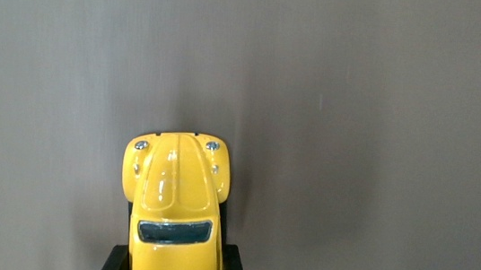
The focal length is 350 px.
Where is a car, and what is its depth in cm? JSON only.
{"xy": [174, 172], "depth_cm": 14.3}
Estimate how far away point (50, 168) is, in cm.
16.3
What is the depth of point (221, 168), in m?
0.151
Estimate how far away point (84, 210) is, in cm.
16.5
